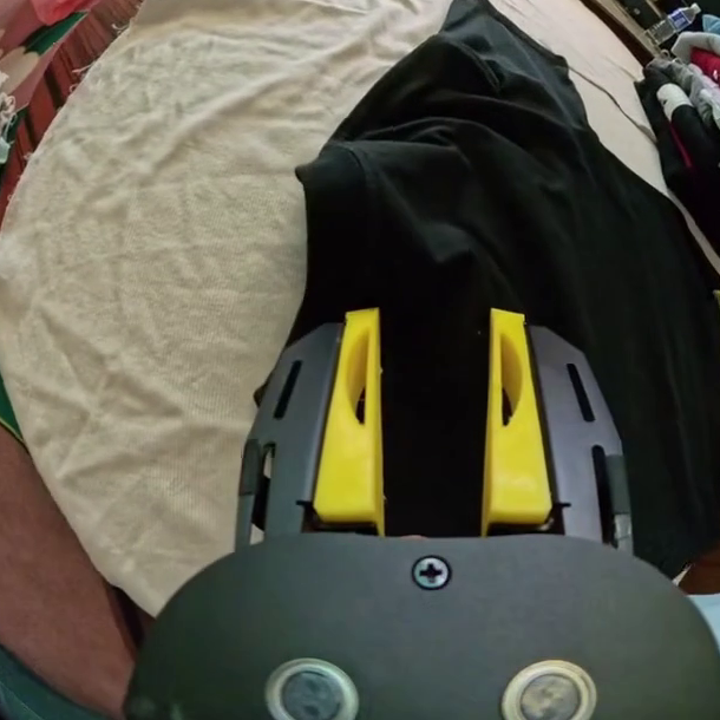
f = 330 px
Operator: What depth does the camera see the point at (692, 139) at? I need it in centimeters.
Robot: Approx. 30.0cm
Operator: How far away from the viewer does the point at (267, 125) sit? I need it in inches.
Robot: Approx. 7.8in
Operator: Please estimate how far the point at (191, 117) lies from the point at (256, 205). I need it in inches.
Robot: Approx. 3.5in
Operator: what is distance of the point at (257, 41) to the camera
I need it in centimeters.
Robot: Approx. 19.6cm
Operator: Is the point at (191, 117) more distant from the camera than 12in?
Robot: No
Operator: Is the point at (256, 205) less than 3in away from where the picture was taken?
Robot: No
